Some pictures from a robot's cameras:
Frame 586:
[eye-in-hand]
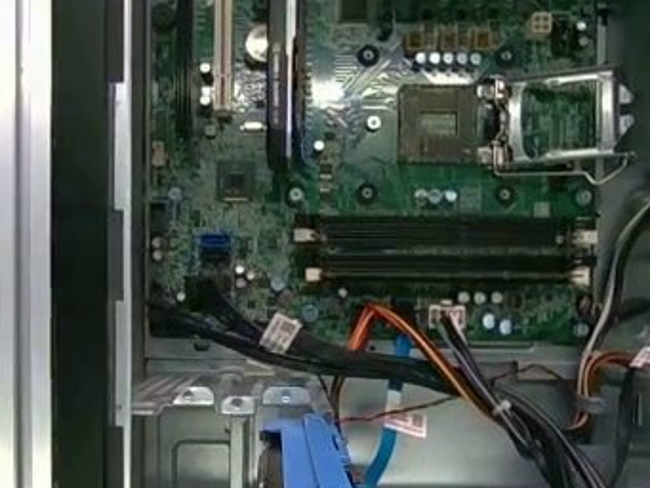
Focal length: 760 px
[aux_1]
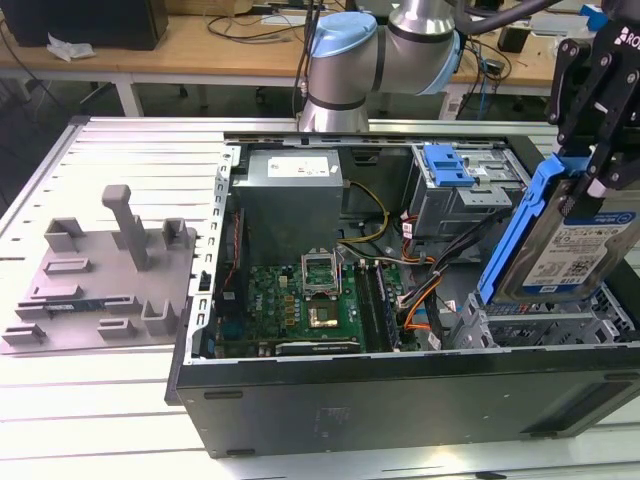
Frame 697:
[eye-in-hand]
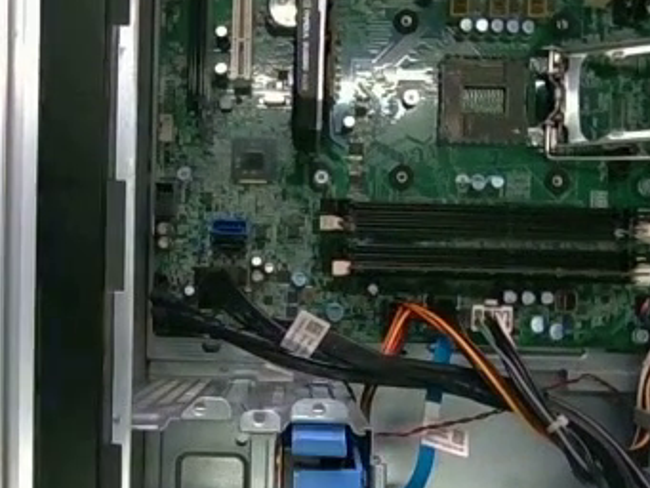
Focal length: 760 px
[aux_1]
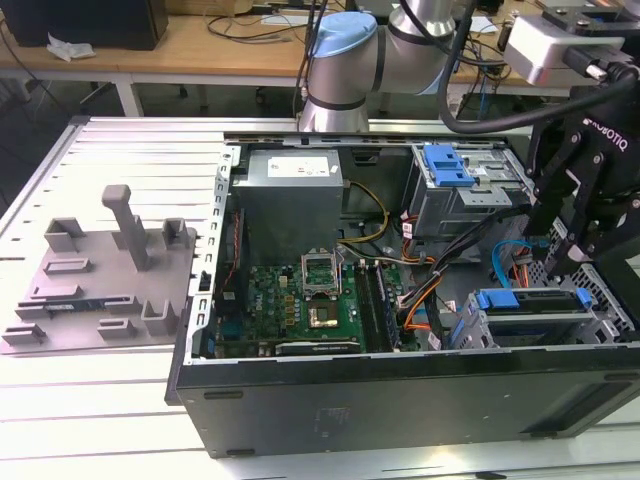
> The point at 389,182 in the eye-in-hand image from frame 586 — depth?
around 0.422 m
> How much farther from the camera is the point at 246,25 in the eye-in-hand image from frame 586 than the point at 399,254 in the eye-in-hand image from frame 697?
0.055 m
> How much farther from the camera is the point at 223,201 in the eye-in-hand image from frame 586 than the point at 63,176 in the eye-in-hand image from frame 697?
0.205 m
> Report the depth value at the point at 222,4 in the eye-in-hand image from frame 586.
around 0.417 m
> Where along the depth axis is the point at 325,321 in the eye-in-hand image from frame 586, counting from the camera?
around 0.410 m
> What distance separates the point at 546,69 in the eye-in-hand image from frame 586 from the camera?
around 0.430 m
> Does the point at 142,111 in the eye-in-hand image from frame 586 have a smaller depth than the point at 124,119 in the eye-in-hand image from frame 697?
nope
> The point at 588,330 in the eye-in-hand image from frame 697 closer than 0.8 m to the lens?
yep
